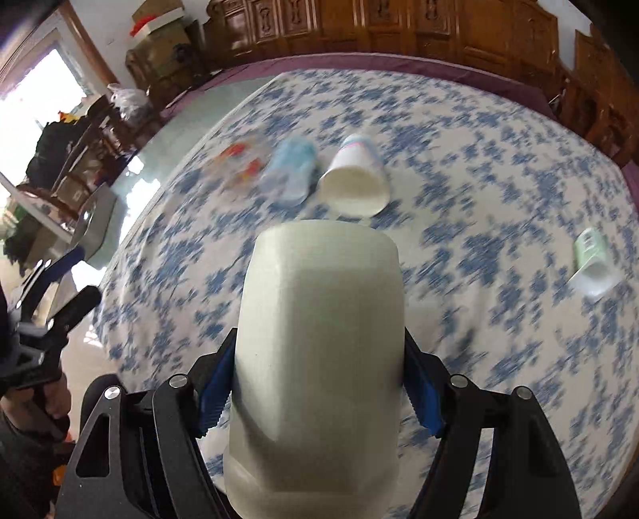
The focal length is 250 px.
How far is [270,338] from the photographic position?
0.08 metres

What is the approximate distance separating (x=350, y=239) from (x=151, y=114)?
1.91 m

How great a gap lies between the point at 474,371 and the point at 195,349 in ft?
0.94

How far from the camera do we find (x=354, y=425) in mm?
74

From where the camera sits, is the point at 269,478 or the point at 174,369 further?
the point at 174,369

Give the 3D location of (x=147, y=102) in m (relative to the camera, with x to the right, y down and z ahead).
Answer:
(-1.175, -1.148, 1.085)

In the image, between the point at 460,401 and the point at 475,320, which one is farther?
the point at 475,320

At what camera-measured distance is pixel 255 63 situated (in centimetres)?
107.7

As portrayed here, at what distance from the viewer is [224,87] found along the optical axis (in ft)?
2.10

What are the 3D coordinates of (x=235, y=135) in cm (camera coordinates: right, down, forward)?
(-16.5, -26.9, 42.1)

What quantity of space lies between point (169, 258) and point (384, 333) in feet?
1.09

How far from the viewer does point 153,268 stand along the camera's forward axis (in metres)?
0.31

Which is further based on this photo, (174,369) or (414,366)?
(174,369)

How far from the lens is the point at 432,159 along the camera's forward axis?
284 mm

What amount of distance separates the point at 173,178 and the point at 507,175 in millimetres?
585

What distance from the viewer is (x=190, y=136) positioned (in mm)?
500

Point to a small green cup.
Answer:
[593,264]

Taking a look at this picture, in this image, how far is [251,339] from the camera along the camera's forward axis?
0.09 meters
